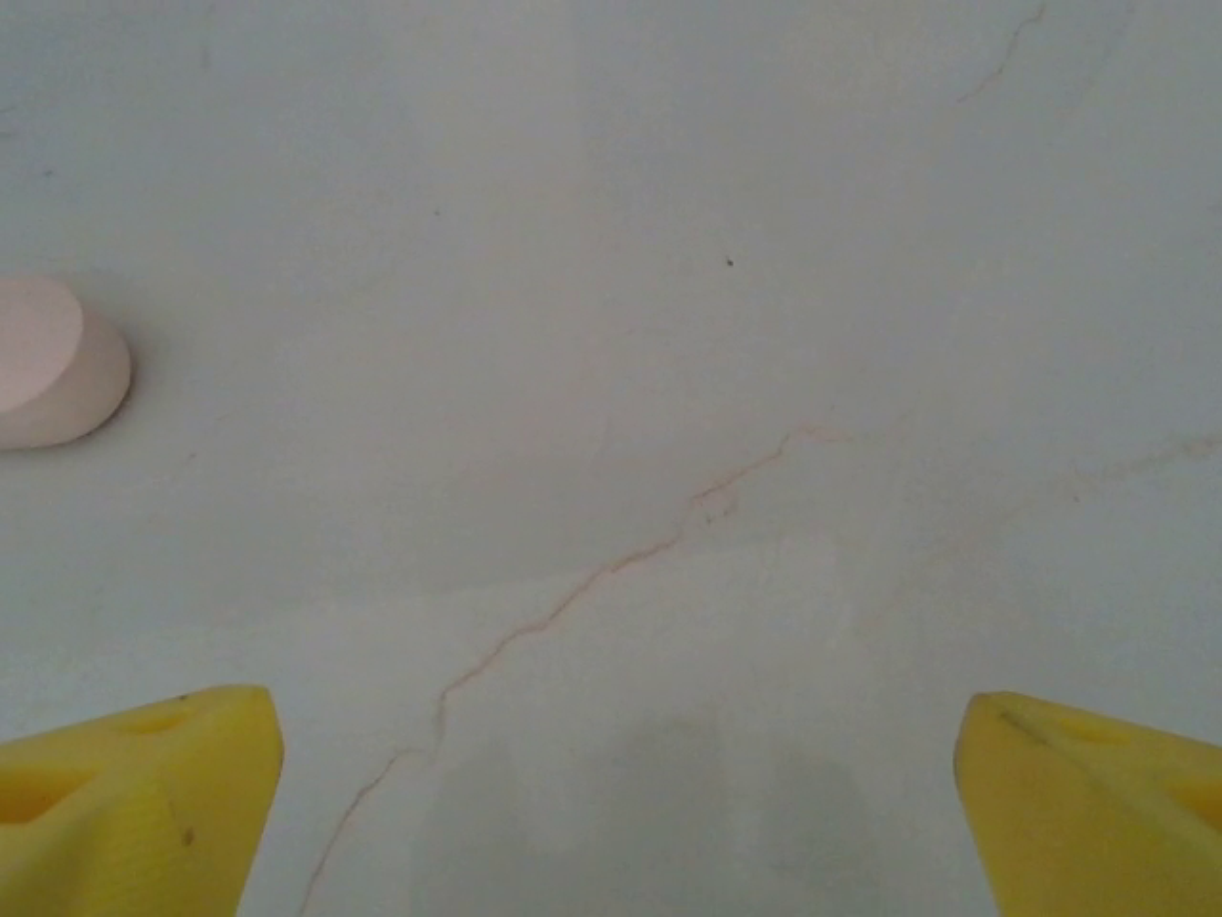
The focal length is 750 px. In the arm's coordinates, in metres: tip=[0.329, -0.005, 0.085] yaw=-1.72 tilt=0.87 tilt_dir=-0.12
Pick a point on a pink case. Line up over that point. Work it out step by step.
Pink case: at (48, 362)
Spot straight below the gripper: (628, 748)
Gap right in the picture ≈ -0.136 m
Gap up in the picture ≈ 0.082 m
Picture right, in the arm's axes = (cos(yaw), sin(yaw)) = (cos(-1.72), sin(-1.72)) = (-0.149, -0.989)
Picture up, in the arm's axes = (-sin(yaw), cos(yaw)) = (0.989, -0.149)
Move = gap right × picture right + gap up × picture up = -0.136 × (-0.149, -0.989) + 0.082 × (0.989, -0.149) = (0.101, 0.122) m
Goal = tip + move = (0.329, -0.005) + (0.101, 0.122) = (0.430, 0.117) m
Length of the move = √(0.101² + 0.122²) = 0.158 m
Lined up already (within 0.02 m)? 0.158 ≥ 0.02, so no
